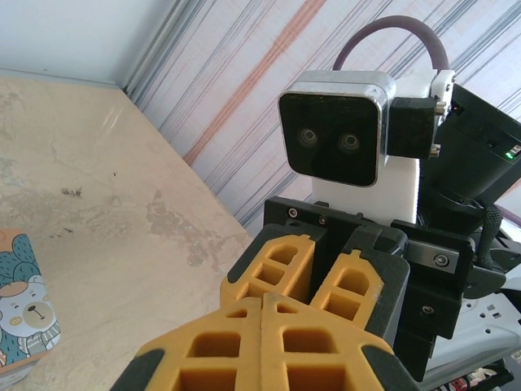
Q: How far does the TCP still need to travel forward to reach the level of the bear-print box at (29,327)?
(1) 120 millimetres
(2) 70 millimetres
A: (1)
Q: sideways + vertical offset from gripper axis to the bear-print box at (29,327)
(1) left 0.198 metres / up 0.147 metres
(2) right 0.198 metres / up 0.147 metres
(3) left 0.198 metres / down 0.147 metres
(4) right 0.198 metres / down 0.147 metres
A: (3)
